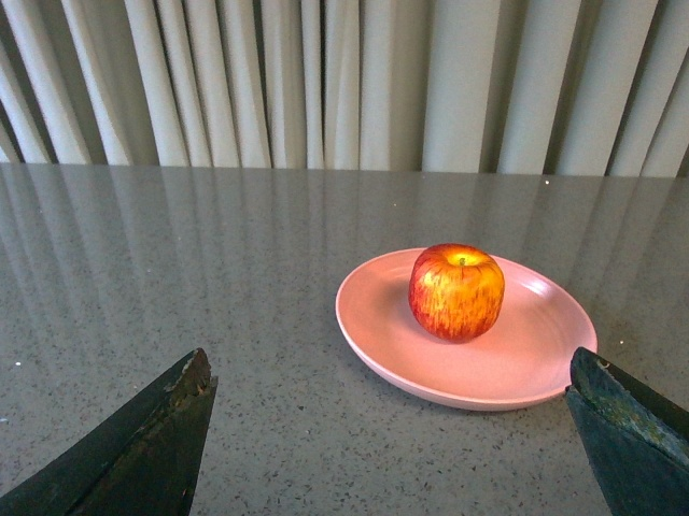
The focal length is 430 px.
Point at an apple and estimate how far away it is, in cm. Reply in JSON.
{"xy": [458, 291], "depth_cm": 30.1}
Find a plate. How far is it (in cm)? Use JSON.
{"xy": [377, 334], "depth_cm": 34.0}
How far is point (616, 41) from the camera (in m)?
0.61
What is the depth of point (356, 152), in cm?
72.3
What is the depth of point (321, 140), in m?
0.71
